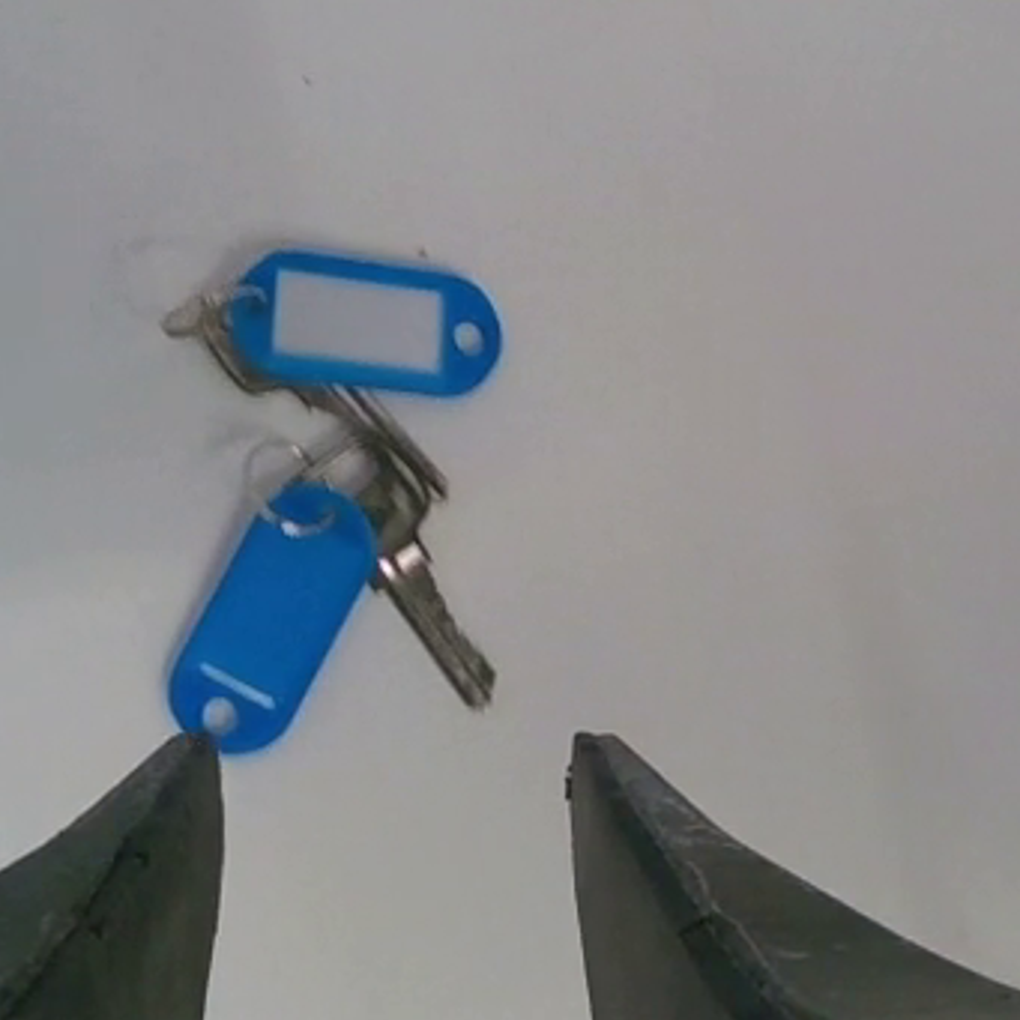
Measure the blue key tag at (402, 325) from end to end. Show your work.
True size: about 4.9 cm
Opposite edges: (227, 311), (501, 333)
Size in pixels = sqrt((501 - 227)^2 + (333 - 311)^2) = 275 px
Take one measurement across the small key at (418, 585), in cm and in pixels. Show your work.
True size: about 4.2 cm
Opposite edges: (377, 472), (458, 694)
Size in pixels = sqrt((458 - 377)^2 + (694 - 472)^2) = 236 px
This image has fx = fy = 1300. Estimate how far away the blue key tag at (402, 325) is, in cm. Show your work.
Depth = focal length * true size / size in pixels = 1300 * 4.9 / 275 = 23.2 cm
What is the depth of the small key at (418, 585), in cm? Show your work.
Depth = focal length * true size / size in pixels = 1300 * 4.2 / 236 = 23.1 cm
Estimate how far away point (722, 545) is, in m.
0.248
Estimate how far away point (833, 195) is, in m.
0.255
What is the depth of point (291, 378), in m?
0.222
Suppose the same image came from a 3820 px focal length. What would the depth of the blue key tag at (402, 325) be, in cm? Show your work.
Depth = focal length * true size / size in pixels = 3820 * 4.9 / 275 = 68.1 cm
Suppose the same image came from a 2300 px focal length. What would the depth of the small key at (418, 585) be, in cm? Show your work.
Depth = focal length * true size / size in pixels = 2300 * 4.2 / 236 = 40.9 cm
